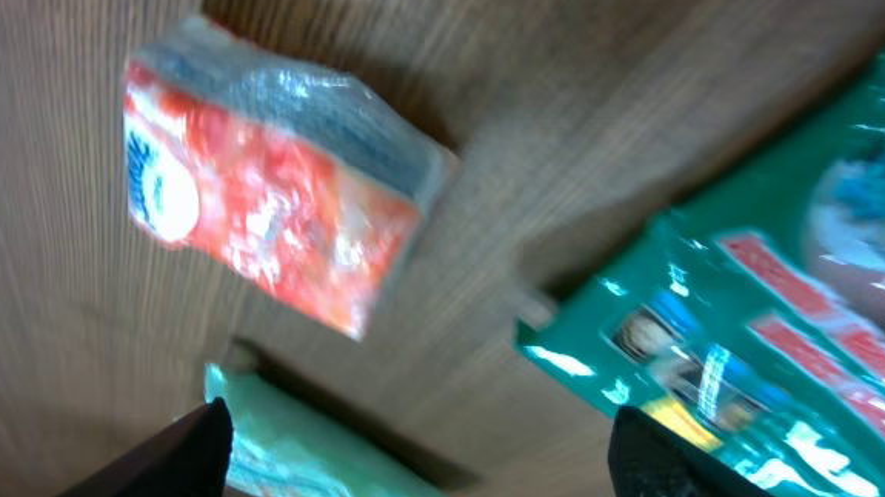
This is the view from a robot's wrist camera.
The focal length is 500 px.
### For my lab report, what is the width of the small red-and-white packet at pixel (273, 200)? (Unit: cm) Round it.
About 7 cm, judging by the image.

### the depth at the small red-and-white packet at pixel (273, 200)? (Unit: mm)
It's 113 mm away.

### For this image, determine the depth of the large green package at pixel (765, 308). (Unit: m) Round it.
That's 0.11 m.

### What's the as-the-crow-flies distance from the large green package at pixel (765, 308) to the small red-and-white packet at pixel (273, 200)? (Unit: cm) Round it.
They're about 11 cm apart.

